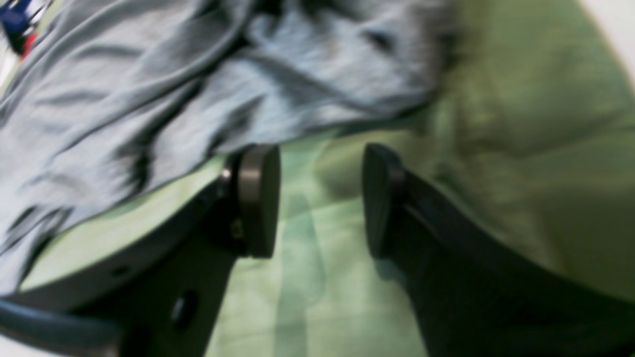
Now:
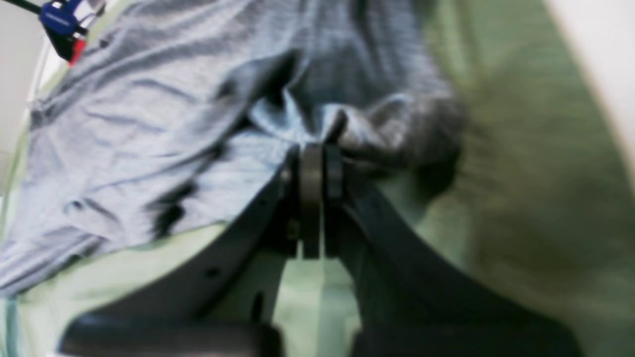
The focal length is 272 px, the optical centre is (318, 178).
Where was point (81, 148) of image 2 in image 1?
[31, 139]
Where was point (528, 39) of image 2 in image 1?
out of view
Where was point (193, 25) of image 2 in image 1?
out of view
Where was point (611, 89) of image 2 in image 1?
out of view
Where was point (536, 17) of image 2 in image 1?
out of view
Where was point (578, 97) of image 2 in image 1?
out of view
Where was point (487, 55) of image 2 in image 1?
out of view
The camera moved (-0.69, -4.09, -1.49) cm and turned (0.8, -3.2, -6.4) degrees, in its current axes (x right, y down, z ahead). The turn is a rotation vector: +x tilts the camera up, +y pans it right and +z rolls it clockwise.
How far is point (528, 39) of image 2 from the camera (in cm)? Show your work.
In image 1: out of view, so can't triangulate
Estimated depth ≈ 12.5 cm
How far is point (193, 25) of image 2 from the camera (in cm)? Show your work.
In image 1: out of view, so can't triangulate
Estimated depth ≈ 27.6 cm
